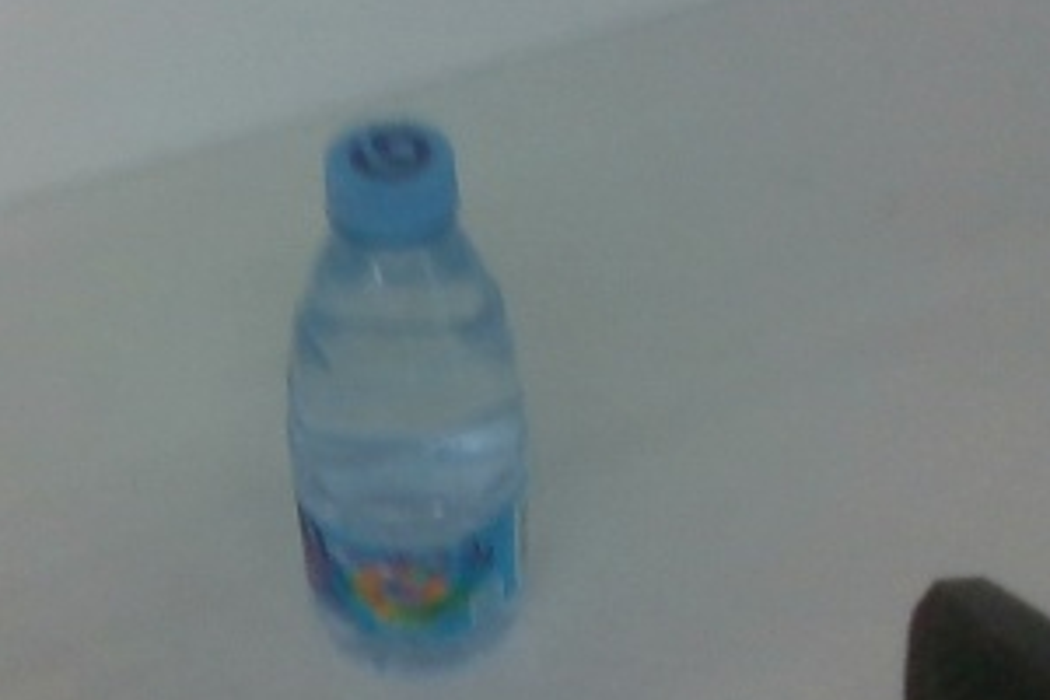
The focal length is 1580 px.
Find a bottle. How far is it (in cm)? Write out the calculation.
Position in the image: (407, 425)
Edges: (290, 399), (521, 388)
Size in pixels = sqrt((521 - 290)^2 + (399 - 388)^2) = 231 px
Physical size ≈ 6.3 cm
Depth = focal length * physical size / size in pixels = 1580 * 6.3 / 231 = 43.1 cm
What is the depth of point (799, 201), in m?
0.63
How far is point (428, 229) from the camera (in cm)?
39.3
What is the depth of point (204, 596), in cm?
49.4
